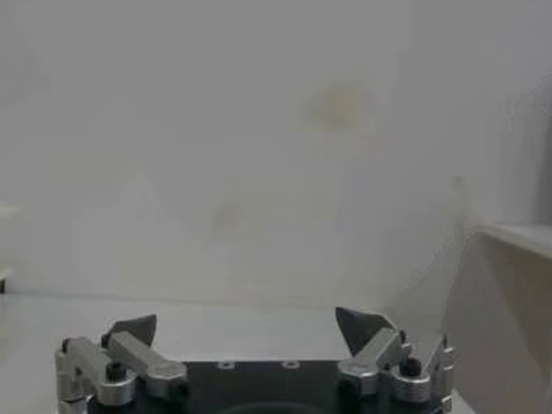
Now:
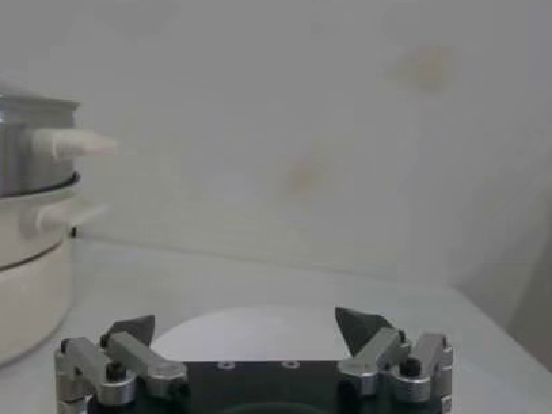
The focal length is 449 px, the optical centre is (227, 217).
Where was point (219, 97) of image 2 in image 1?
[140, 146]
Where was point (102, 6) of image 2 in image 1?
[19, 65]
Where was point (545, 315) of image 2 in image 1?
[466, 331]
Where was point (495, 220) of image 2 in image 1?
[411, 246]
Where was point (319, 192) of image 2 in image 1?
[244, 231]
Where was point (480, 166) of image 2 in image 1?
[391, 196]
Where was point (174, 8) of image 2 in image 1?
[90, 65]
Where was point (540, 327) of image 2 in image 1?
[463, 343]
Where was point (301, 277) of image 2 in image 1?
[232, 316]
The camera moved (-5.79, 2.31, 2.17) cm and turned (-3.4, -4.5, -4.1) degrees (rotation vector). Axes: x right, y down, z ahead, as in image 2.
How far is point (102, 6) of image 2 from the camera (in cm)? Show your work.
In image 1: (19, 65)
Lens distortion: small
Without the rotation = (19, 65) rotated by (3.4, 4.5, 4.1) degrees = (68, 27)
Disparity in x = 68 - 102 = -34 px
Pixels from centre = 68 - 227 = -159 px
Depth = (focal length * move right - pixels from centre * move ahead) / disparity = (449 * (-5.79) - (-159) * 2.17) / (-34) = (-2599.71 - (-345.03)) / (-34) = -2254.68 / (-34) = 66.3 cm
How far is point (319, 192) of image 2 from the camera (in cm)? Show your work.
In image 1: (244, 231)
Lens distortion: small
Without the rotation = (244, 231) rotated by (3.4, 4.5, 4.1) degrees = (279, 207)
Disparity in x = 279 - 319 = -40 px
Pixels from centre = 279 - 227 = 52 px
Depth = (focal length * move right - pixels from centre * move ahead) / disparity = (449 * (-5.79) - 52 * 2.17) / (-40) = (-2599.71 - 112.84) / (-40) = -2712.55 / (-40) = 67.8 cm
